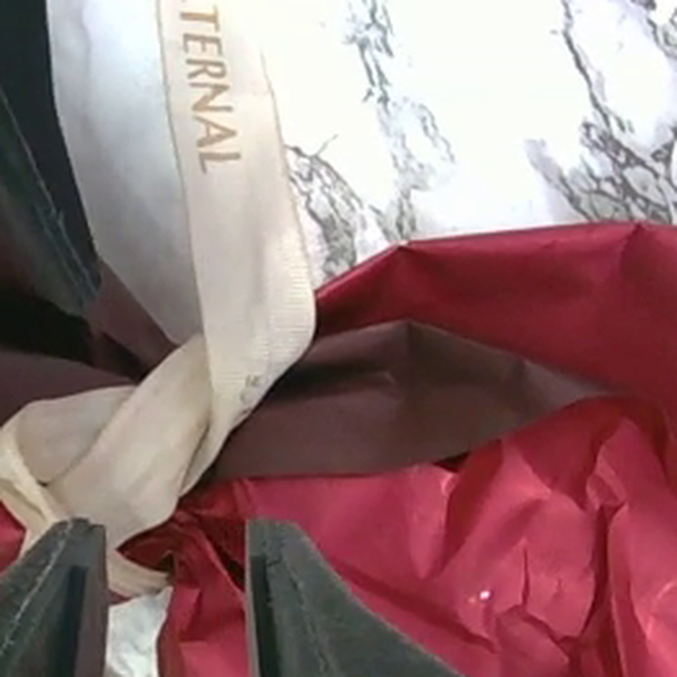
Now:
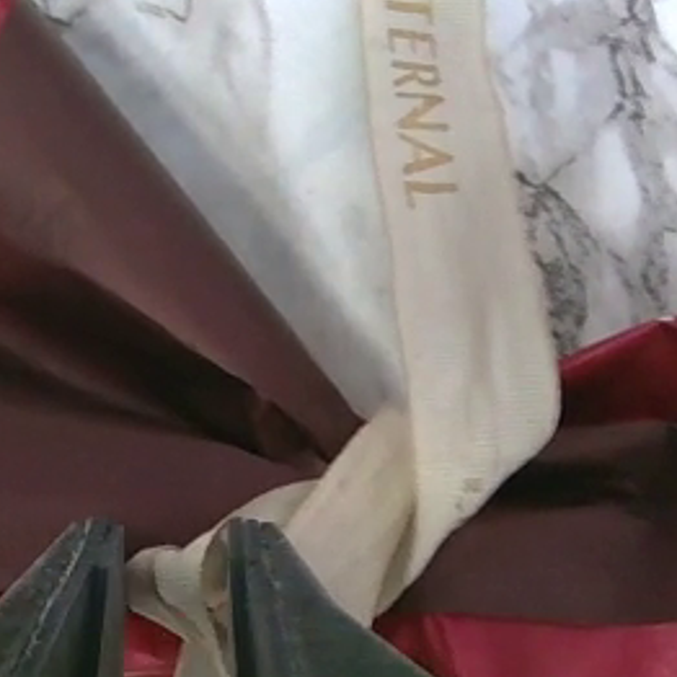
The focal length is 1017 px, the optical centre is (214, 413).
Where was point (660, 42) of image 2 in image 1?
[396, 42]
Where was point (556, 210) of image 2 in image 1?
[327, 176]
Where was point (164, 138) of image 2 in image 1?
hidden
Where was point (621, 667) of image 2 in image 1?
[382, 505]
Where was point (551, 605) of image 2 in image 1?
[327, 462]
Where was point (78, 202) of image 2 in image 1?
out of view
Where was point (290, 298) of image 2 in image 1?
[117, 258]
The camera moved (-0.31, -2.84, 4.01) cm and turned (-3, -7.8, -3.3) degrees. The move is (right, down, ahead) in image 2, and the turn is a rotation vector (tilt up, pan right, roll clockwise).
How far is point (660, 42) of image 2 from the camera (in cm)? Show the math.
Match in image 1: (396, 42)
Lens distortion: small
Corrected for the turn = (396, 42) rotated by (3, 7.8, 3.3) degrees = (573, -19)
Disparity in x = 573 - 660 = -87 px
Pixels from centre = 573 - 214 = 359 px
Depth = (focal length · move right - pixels from centre · move ahead) / disparity = (1017 · (-0.31) - 359 · 4.01) / (-87) = (-315.27 - 1439.59) / (-87) = -1754.86 / (-87) = 20.2 cm
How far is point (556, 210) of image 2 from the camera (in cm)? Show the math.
Match in image 1: (327, 176)
Lens distortion: small
Corrected for the turn = (327, 176) rotated by (3, 7.8, 3.3) degrees = (489, 123)
Disparity in y = 123 - 210 = -87 px
Pixels from centre = 123 - 413 = -290 px
Depth = (focal length · move down - pixels from centre · move ahead) / disparity = (1017 · (-2.84) - (-290) · 4.01) / (-87) = (-2888.28 - (-1162.9)) / (-87) = -1725.38 / (-87) = 19.8 cm
